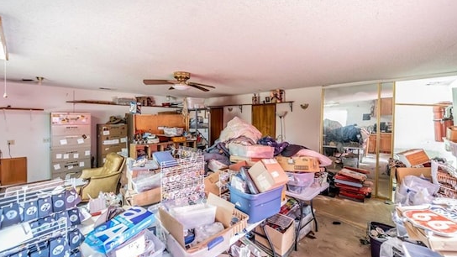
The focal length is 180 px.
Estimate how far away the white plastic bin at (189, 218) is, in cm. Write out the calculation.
Opposite edges: (170, 214), (216, 207)
Real size: about 29.9 cm
Size in pixels = sqrt((216 - 170)^2 + (214 - 207)^2) = 47 px
Distance = focal length * real size / size in pixels = 180 * 29.9 / 47 = 114.5 cm
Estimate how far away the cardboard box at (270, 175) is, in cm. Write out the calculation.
Opposite edges: (260, 160), (274, 188)
Real size: about 25.6 cm
Size in pixels = sqrt((274 - 260)^2 + (188 - 160)^2) = 31 px
Distance = focal length * real size / size in pixels = 180 * 25.6 / 31 = 148.6 cm
